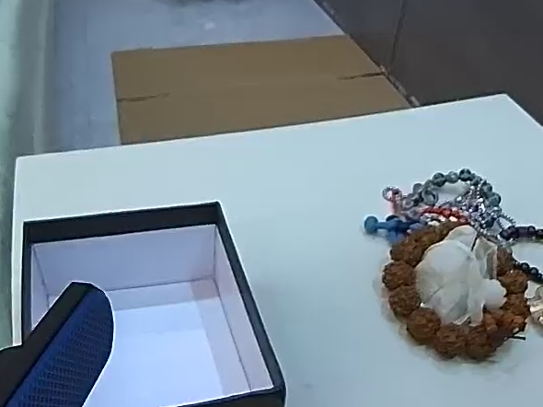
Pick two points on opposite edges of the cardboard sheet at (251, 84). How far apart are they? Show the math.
True span ≈ 66.7 cm
Endpoints: (116, 98), (381, 71)
Apparent span = sqrt((381 - 116)^2 + (98 - 71)^2) = 266 px
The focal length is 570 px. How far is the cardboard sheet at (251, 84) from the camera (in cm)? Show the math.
Distance from the camera = focal length * true span / apparent span = 570 * 66.7 / 266 = 142.9 cm
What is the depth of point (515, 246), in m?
0.371
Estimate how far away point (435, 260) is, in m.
0.318
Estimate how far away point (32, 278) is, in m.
0.233
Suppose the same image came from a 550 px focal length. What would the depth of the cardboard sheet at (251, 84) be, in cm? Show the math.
Distance from the camera = focal length * true span / apparent span = 550 * 66.7 / 266 = 137.9 cm
